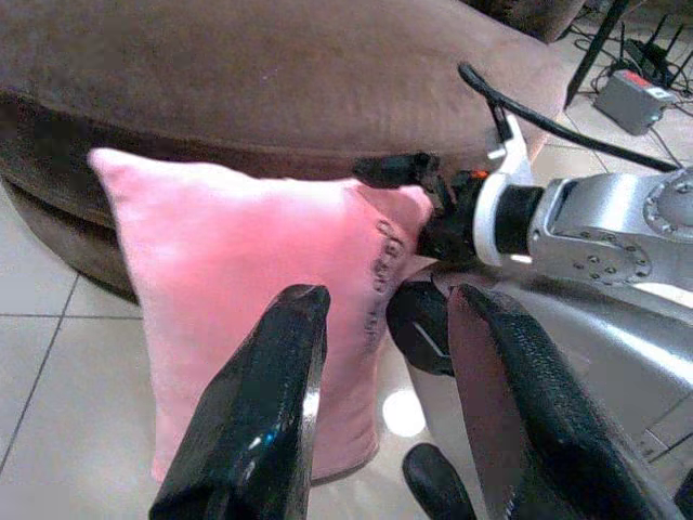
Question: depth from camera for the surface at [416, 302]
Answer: Roughly 15.0 inches from the viewpoint.

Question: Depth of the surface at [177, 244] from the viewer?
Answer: 13.5 inches from the camera.

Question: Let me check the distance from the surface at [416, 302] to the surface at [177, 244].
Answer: About 7.9 inches, straight-line.

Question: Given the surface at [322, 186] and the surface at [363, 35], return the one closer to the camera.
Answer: Pretty sure it's the surface at [322, 186].

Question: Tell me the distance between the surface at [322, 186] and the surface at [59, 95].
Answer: approx 9.1 inches

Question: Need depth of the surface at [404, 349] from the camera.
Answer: Approximately 16.0 inches.

